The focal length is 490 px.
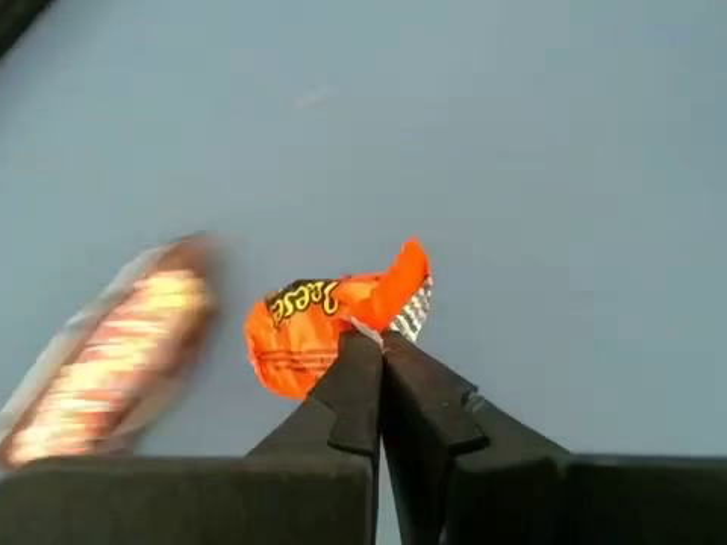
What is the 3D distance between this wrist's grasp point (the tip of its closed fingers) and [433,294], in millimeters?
78

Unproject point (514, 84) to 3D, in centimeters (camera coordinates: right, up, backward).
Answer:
(5.9, 7.4, -19.8)

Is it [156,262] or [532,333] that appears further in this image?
[532,333]

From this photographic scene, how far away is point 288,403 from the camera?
0.174m

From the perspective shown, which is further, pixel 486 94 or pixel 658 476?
pixel 486 94

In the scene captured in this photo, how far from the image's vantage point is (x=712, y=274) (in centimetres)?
19.1

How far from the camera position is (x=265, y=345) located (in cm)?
11.3

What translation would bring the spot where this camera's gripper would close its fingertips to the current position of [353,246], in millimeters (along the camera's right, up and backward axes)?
(-7, 30, -75)

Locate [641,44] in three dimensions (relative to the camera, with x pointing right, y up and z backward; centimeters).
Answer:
(11.1, 9.2, -20.4)

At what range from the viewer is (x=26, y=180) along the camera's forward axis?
7.09 inches

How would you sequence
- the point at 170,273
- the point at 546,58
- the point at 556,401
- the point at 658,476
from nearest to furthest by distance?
the point at 658,476 < the point at 170,273 < the point at 556,401 < the point at 546,58

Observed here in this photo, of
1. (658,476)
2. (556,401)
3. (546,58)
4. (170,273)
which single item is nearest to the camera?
(658,476)

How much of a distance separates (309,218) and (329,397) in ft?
0.391

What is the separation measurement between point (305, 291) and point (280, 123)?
101 mm

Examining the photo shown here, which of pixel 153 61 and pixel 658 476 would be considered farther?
pixel 153 61

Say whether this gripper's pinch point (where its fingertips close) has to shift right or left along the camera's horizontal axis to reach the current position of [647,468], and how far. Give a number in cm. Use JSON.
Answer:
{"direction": "right", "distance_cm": 1.8}

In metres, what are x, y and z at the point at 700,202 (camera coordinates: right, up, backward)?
(0.128, 0.027, -0.196)

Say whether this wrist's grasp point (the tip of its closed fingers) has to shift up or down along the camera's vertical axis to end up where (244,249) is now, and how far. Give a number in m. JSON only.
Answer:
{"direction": "up", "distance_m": 0.029}

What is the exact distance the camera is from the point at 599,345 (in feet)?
0.606

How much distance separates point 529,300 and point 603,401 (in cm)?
4.4

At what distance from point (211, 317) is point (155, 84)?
9.6 centimetres

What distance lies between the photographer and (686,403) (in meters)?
0.183

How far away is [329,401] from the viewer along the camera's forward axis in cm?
7.2

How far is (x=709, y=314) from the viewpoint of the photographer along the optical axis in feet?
0.620

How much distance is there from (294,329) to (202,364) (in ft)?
0.260

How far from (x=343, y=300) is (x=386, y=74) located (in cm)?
12.2

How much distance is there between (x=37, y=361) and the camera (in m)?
0.170
